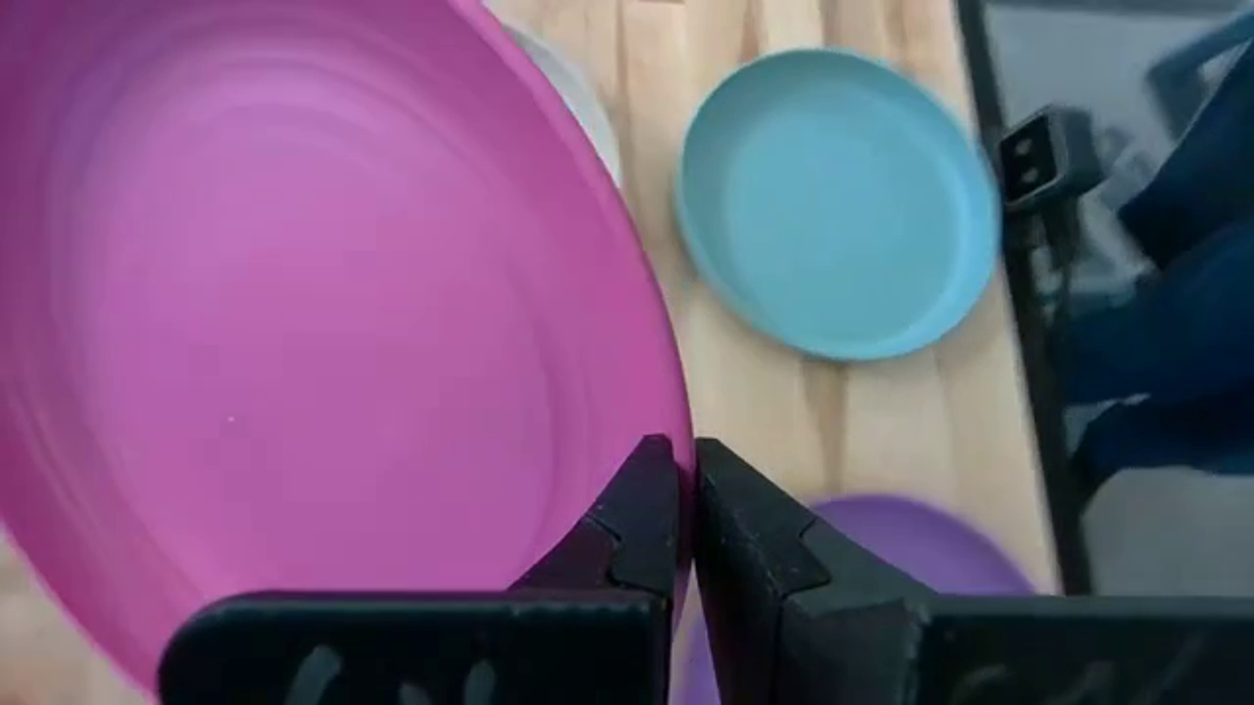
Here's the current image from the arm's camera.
Planning a pinch grasp on the blue plate @ (837, 204): how wide is it? Roughly is fine. Reply in plain English.
It measures about 19 centimeters.
Checking: how far is the purple plate @ (908, 531) from my camera right now? Roughly is fine. Reply in plain English.
Its depth is about 33 centimeters.
what is distance between the blue plate @ (837, 204) and the purple plate @ (908, 531)
Roughly is fine. Reply in plain English.
Straight line: 19 centimeters.
Pick the farther one: the pale pink plate @ (341, 361) or the blue plate @ (837, 204). Reply in plain English.
The blue plate is the more distant one.
